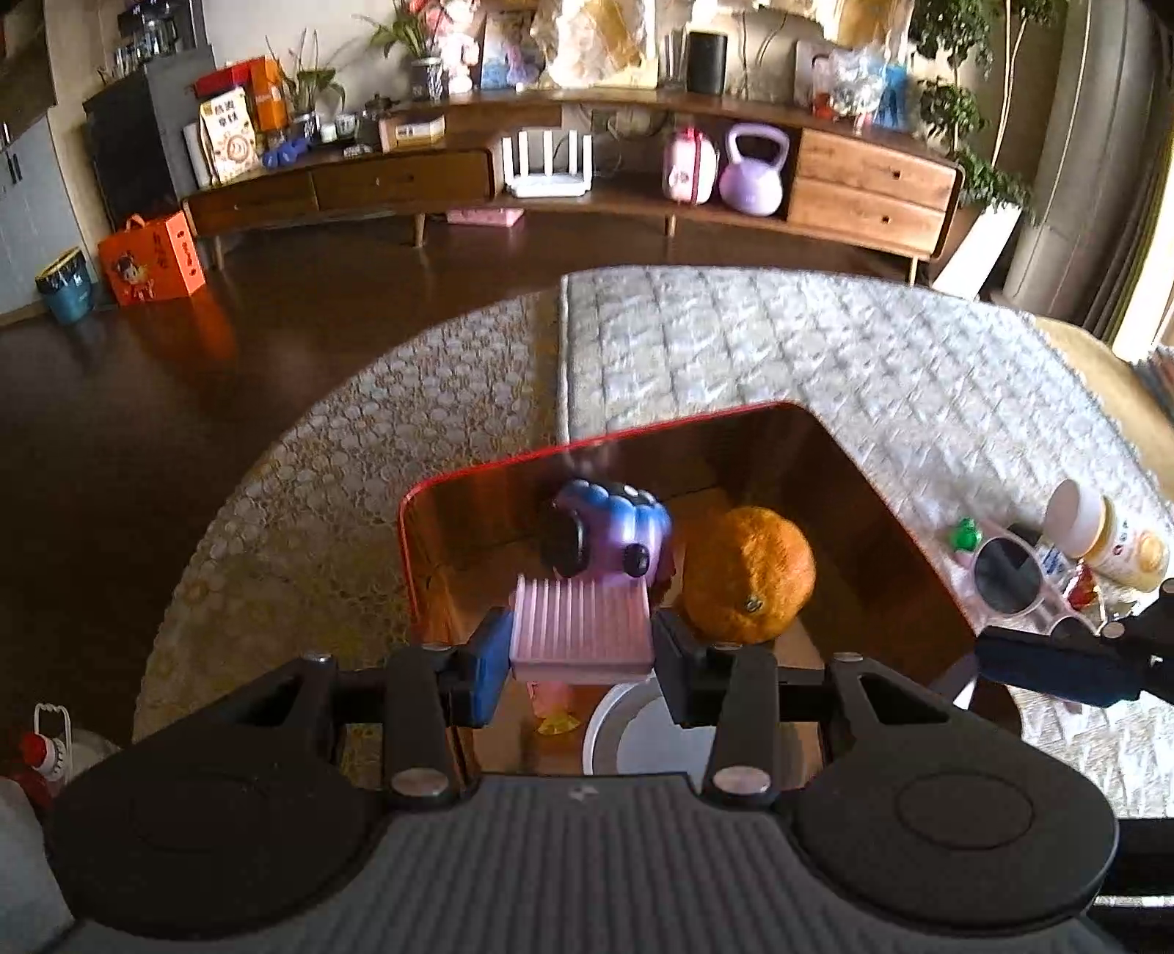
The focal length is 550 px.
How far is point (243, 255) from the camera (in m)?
1.68
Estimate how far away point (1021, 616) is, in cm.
21.2
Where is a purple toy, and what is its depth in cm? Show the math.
Position in the image: (601, 531)
Opposite edges: (540, 526), (668, 535)
Size in pixels = sqrt((668 - 540)^2 + (535 - 526)^2) = 128 px
Actual size ≈ 4.8 cm
Depth = focal length * actual size / size in pixels = 550 * 4.8 / 128 = 20.6 cm
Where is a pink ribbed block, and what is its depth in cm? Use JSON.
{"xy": [577, 630], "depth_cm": 13.2}
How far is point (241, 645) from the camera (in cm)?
22.3
